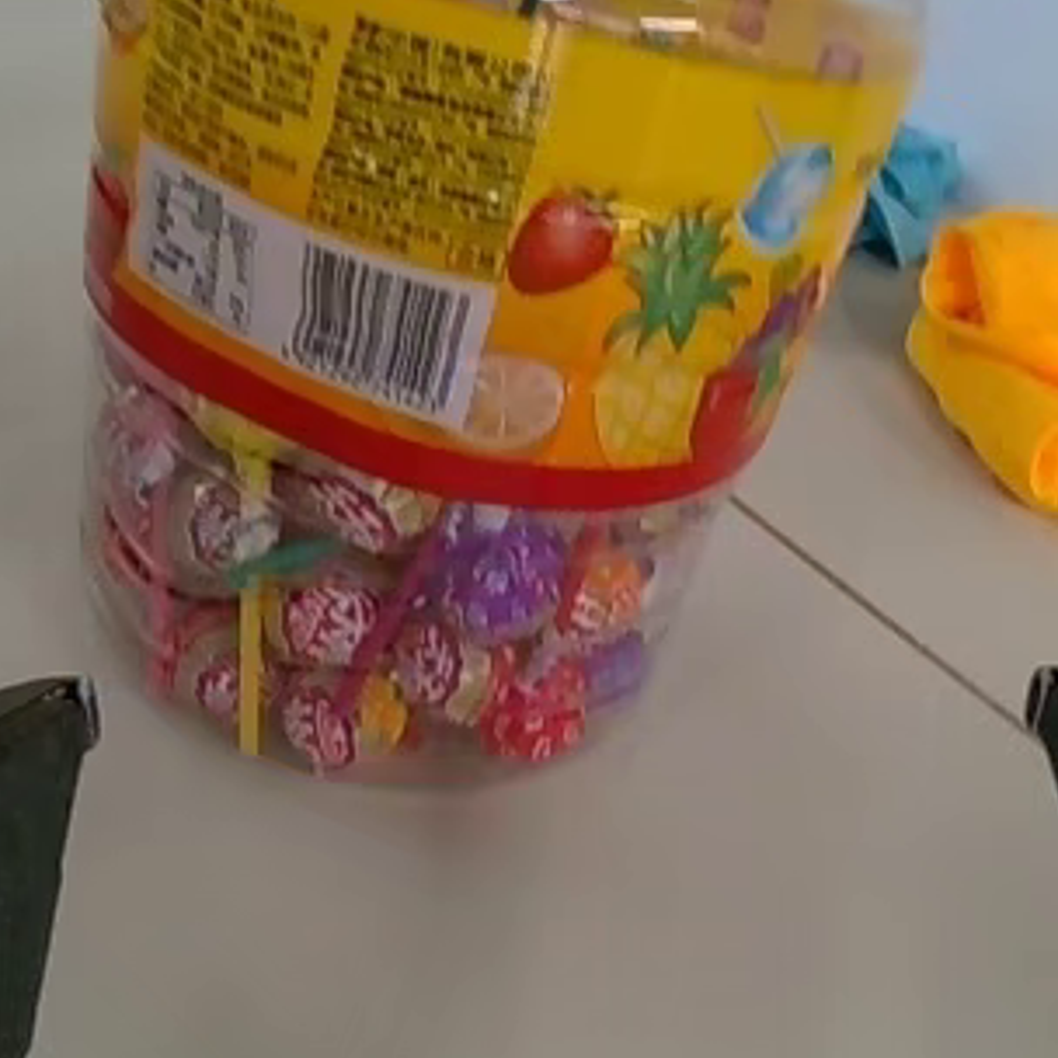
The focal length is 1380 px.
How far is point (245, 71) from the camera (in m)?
0.201
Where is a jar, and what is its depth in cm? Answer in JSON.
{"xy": [495, 137], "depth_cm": 19.8}
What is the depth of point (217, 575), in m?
0.262
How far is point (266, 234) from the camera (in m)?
0.215
